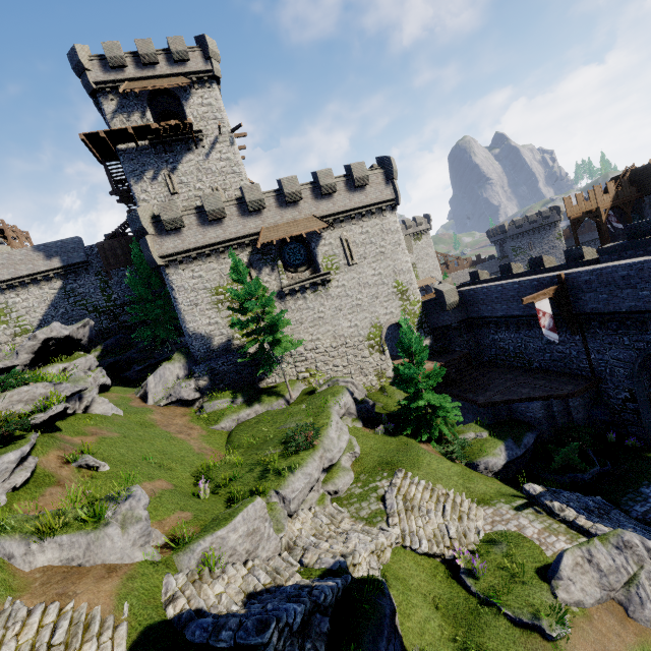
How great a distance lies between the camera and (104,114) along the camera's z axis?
89.4 feet

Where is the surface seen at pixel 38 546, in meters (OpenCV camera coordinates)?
(-6.88, 5.29, 7.79)

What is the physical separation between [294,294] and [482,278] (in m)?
19.3

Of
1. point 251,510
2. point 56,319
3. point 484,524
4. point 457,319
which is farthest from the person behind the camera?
point 56,319

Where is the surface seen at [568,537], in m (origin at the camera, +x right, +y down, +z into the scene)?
(9.14, 7.99, 12.26)

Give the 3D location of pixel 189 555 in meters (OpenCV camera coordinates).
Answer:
(-3.79, 6.43, 9.09)

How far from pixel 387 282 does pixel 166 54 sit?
27274mm

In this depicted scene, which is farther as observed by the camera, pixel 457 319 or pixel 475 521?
pixel 457 319

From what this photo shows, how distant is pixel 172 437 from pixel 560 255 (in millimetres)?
77042

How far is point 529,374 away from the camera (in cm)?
2409

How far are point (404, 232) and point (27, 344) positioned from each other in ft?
193

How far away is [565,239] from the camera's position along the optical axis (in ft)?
222

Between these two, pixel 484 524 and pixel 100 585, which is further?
pixel 484 524

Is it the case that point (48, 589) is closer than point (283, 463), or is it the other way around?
point (48, 589)

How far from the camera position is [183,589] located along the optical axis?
8047 mm

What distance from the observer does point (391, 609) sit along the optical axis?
28.6 ft

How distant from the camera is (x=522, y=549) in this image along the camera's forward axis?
1211 cm

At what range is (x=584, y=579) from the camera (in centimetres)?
1030

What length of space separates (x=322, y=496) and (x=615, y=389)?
18925 mm

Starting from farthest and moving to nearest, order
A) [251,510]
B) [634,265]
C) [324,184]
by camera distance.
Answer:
[324,184] > [634,265] > [251,510]

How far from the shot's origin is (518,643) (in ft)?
30.9

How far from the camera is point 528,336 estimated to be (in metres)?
24.5

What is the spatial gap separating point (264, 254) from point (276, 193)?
4.76m
